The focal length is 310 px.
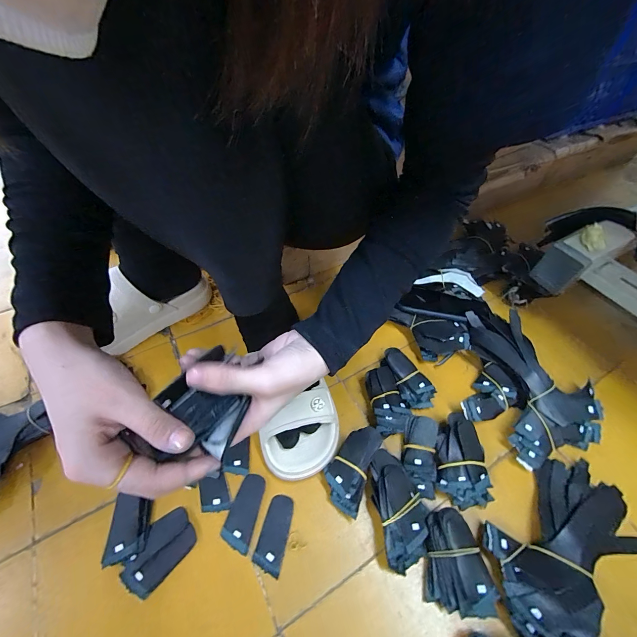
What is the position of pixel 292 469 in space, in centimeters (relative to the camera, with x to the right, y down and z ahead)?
(-3.1, 18.1, 36.8)

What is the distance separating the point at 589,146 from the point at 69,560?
1.190 metres

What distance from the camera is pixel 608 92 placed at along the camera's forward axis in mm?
772

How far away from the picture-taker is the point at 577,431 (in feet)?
1.343

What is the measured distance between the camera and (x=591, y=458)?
40.2 cm

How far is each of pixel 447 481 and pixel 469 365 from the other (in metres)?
0.192

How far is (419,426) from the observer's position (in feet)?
1.355

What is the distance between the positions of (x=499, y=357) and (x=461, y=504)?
210 mm

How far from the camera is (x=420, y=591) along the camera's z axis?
32.4 cm

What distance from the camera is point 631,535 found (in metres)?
0.353

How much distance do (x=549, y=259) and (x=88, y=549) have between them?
2.390 feet

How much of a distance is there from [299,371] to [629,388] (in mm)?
536

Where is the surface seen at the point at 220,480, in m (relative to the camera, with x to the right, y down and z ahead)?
(-0.121, 0.201, 0.381)

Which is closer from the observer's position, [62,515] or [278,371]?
[278,371]

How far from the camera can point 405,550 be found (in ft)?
1.068

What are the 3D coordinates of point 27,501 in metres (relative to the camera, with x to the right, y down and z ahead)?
(-0.340, 0.214, 0.360)

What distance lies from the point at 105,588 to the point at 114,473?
25.3cm

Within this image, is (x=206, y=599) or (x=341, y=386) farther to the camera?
(x=341, y=386)

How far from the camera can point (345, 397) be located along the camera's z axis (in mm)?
458

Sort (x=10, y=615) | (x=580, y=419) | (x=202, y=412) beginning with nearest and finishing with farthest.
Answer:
(x=202, y=412) < (x=10, y=615) < (x=580, y=419)

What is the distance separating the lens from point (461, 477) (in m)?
0.366

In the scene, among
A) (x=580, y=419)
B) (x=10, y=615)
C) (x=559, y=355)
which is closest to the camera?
(x=10, y=615)

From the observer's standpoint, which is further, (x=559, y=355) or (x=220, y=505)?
(x=559, y=355)
